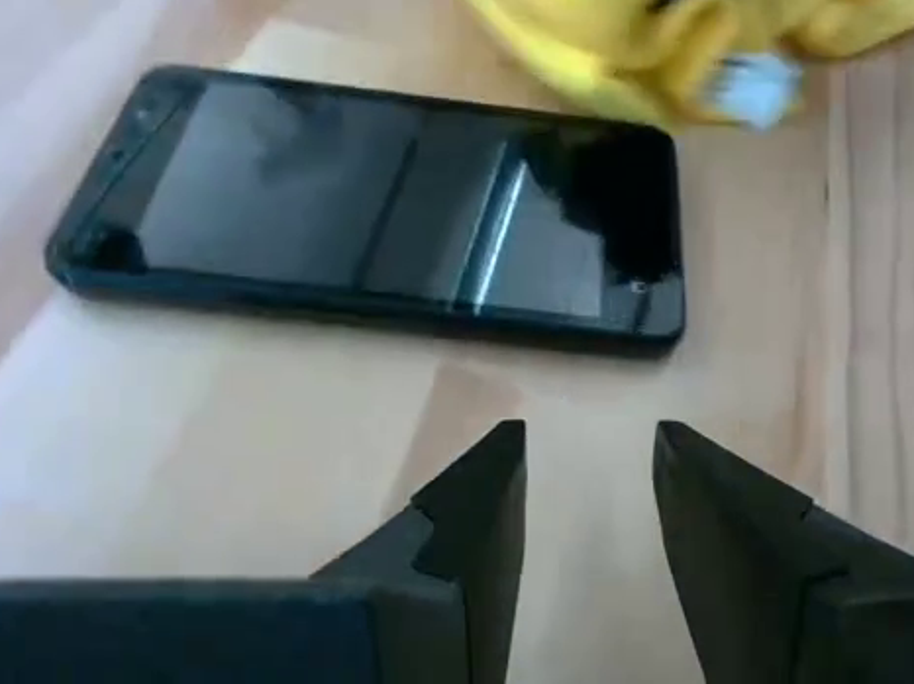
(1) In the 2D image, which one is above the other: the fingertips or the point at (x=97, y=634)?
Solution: The fingertips appear above the point at (x=97, y=634) in the 2D image.
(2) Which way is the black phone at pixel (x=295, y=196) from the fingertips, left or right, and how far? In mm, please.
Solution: About 73 mm left, I think.
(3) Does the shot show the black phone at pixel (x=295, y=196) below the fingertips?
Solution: No.
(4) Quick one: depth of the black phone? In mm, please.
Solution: The camera is 166 mm from the black phone.
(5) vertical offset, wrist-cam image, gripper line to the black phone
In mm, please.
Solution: 34 mm up relative to the gripper axis.
